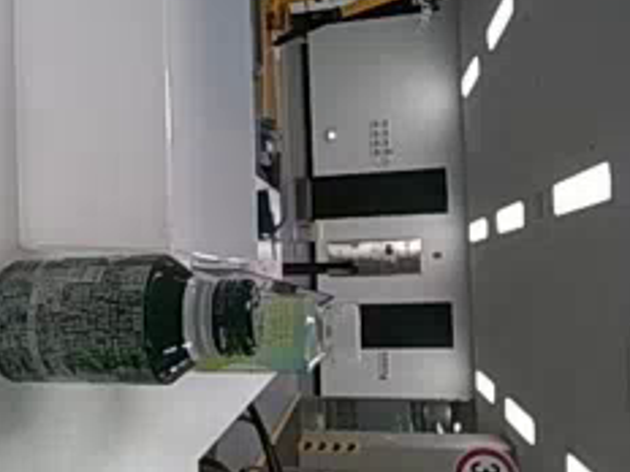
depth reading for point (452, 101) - 8.55 metres
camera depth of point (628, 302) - 4.27 metres
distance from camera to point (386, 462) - 7.65 metres
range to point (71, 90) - 0.40 metres
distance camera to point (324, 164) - 8.69 metres
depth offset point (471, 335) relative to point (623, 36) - 4.17 metres
